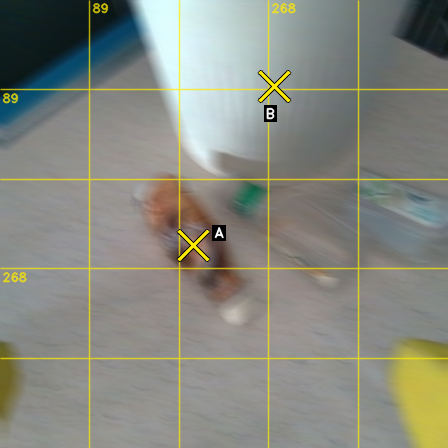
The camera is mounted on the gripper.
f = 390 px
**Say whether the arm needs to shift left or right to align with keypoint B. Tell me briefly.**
Right, as far as I can tell.

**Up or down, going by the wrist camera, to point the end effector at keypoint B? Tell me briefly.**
Up, in the camera frame.

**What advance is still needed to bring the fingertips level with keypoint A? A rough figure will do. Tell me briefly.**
25 centimetres ahead.

